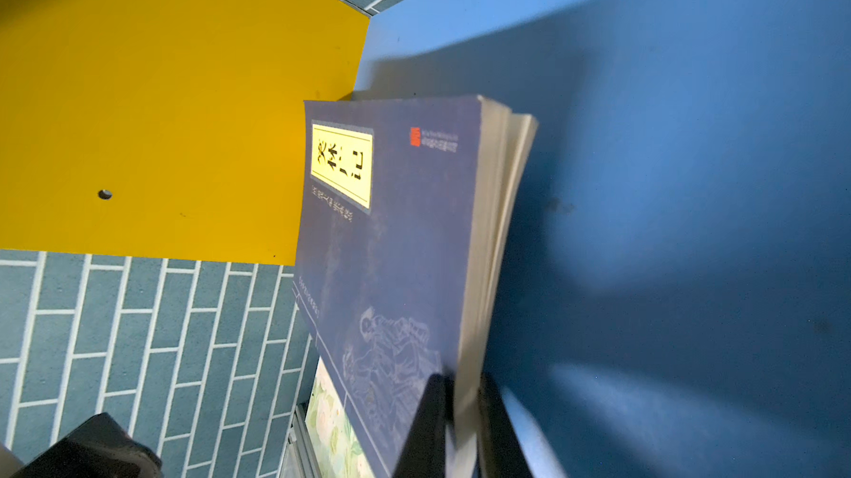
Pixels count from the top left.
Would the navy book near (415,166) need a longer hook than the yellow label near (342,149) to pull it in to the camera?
no
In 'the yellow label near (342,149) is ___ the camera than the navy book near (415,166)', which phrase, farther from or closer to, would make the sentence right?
farther from
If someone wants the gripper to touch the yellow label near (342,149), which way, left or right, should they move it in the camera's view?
left
